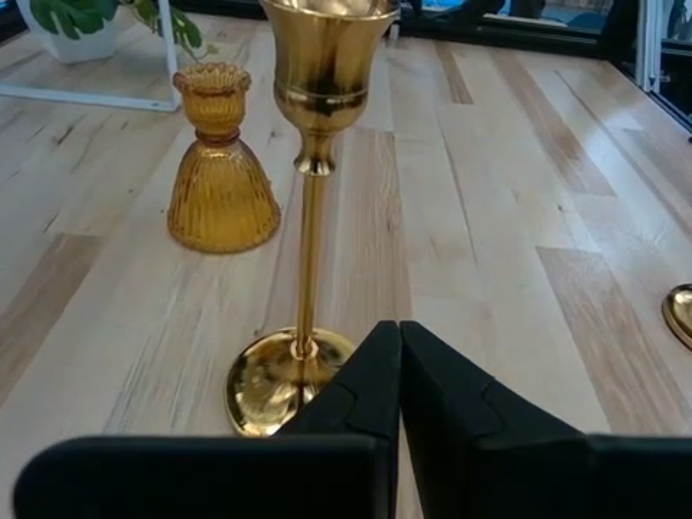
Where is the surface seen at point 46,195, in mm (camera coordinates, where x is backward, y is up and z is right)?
(-326, 44, -206)

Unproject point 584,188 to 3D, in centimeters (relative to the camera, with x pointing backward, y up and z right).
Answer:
(-40.3, 6.2, 20.9)

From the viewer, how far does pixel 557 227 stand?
0.353 m

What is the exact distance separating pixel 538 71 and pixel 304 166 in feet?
2.024

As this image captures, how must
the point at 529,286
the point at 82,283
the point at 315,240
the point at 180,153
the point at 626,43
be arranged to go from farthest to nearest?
the point at 626,43 → the point at 180,153 → the point at 529,286 → the point at 82,283 → the point at 315,240

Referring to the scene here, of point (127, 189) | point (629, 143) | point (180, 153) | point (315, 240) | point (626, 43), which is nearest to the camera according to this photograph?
point (315, 240)

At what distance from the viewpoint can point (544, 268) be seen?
31.3cm

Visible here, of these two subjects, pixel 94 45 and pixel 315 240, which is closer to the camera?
pixel 315 240

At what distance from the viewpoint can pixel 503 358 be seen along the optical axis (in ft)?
0.825

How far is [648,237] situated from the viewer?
1.161 ft

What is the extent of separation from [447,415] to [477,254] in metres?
0.264

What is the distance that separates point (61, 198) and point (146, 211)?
0.060m

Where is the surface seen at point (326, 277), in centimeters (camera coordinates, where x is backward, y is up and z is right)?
(-28.8, -1.1, -1.2)

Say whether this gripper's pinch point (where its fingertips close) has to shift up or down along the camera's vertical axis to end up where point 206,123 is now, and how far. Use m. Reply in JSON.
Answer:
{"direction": "up", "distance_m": 0.098}

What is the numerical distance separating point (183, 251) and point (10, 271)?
0.094 meters

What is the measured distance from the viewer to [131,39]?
22.83 inches

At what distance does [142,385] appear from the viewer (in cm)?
22.1

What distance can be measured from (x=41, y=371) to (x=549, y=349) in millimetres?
262

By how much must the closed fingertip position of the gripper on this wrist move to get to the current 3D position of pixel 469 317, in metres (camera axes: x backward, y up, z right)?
(-0.163, -0.014, 0.060)

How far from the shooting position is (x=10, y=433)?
0.651 ft

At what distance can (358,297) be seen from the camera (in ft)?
0.909

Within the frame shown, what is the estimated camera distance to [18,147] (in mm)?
370

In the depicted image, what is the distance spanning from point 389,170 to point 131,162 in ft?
0.675

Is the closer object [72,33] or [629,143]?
[72,33]

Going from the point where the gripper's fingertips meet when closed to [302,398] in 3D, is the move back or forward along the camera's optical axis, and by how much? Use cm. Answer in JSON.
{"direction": "forward", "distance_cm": 10.0}

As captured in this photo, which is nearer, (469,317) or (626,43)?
(469,317)

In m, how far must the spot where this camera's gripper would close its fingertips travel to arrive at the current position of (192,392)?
0.146
